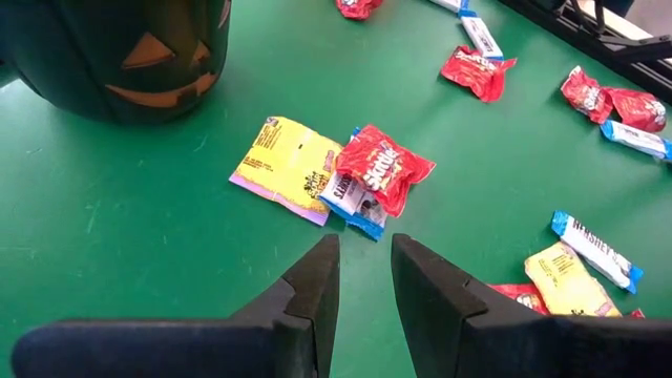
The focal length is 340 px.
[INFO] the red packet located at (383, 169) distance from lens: 28.4 centimetres
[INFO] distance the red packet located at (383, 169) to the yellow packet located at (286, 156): 8.2 centimetres
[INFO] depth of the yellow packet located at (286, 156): 28.4 centimetres
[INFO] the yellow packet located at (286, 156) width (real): 7.0 centimetres
